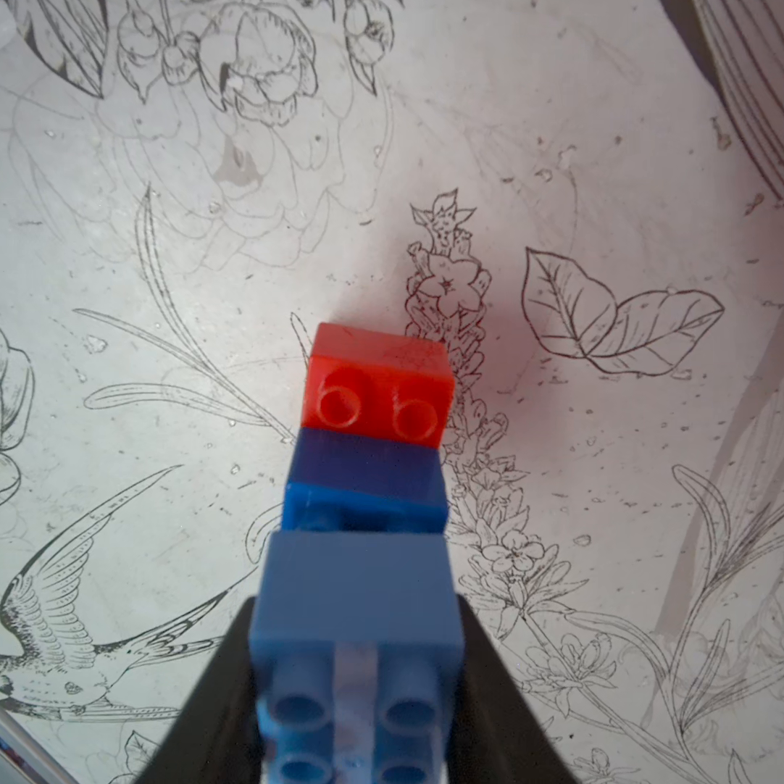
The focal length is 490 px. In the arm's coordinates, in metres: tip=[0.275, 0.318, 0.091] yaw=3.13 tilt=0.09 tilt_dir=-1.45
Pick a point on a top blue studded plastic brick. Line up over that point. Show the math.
Top blue studded plastic brick: pixel (359, 599)
Spot straight below the gripper: (357, 626)
Gap right in the picture: about 0.000 m
Gap up in the picture: about 0.020 m
Picture right, in the arm's axes = (cos(yaw), sin(yaw)) = (cos(3.13), sin(3.13)) = (-1.000, 0.012)
Picture up, in the arm's axes = (-sin(yaw), cos(yaw)) = (-0.012, -1.000)
Move = gap right * picture right + gap up * picture up = 0.000 * (-1.000, 0.012) + 0.020 * (-0.012, -1.000) = (0.000, -0.020) m
New position = tip + move = (0.275, 0.318) + (0.000, -0.020) = (0.275, 0.298) m
Length of the move = sqrt(0.000^2 + (-0.020)^2) = 0.02000 m
Lined up to begin with (within 0.02 m)? 0.02000 >= 0.02, so no
